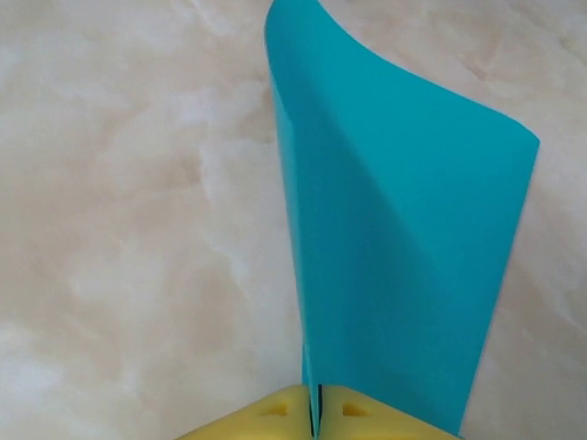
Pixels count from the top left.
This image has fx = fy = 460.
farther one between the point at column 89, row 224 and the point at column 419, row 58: the point at column 419, row 58
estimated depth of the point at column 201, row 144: 142 mm
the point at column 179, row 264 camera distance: 124 mm
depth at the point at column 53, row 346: 112 mm
